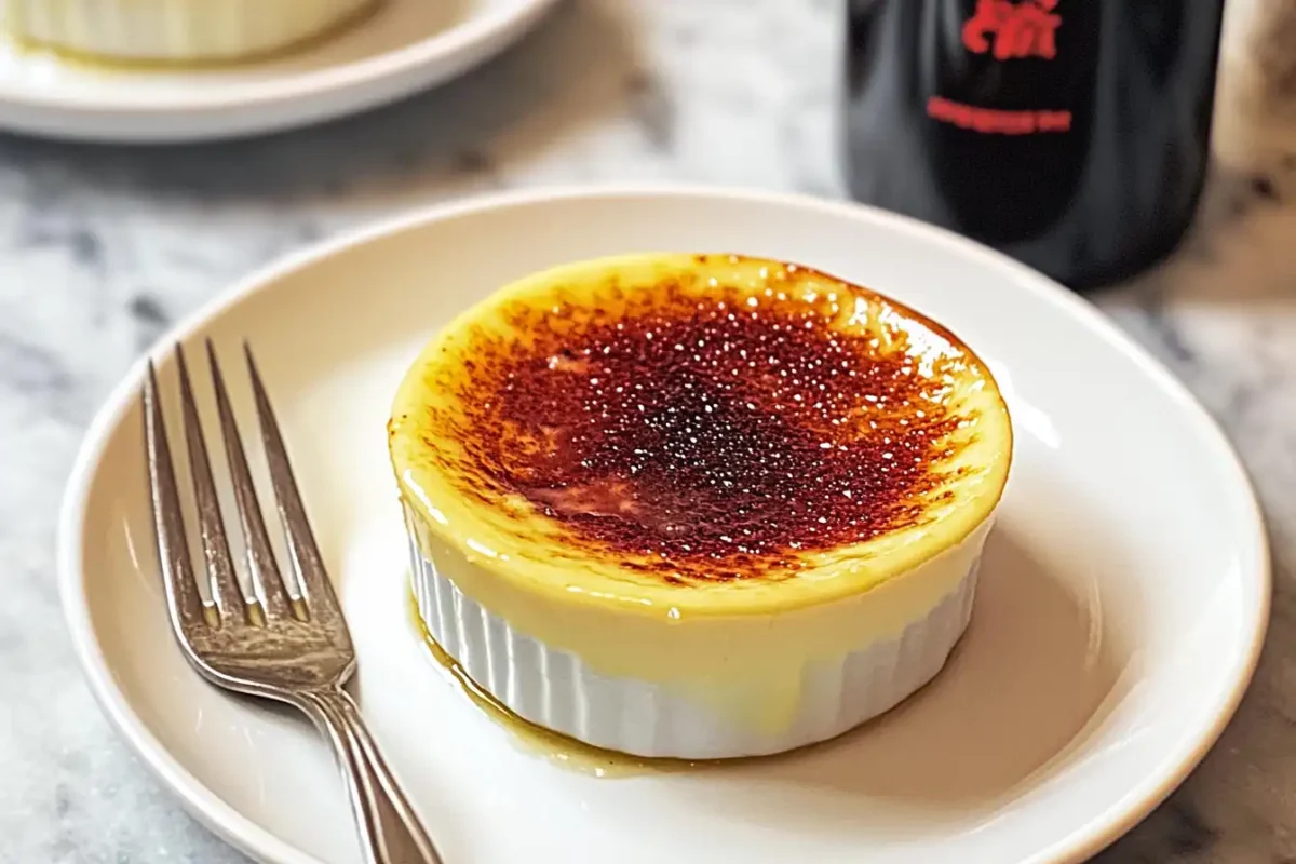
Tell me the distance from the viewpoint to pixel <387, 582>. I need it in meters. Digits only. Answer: 0.388
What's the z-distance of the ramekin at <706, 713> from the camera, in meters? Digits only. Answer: 0.354
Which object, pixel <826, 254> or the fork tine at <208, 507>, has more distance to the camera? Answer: pixel <826, 254>
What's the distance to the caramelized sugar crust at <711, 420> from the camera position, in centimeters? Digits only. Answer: 38.9
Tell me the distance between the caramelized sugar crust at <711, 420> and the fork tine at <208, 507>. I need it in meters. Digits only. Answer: 0.079
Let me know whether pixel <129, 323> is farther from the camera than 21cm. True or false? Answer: True
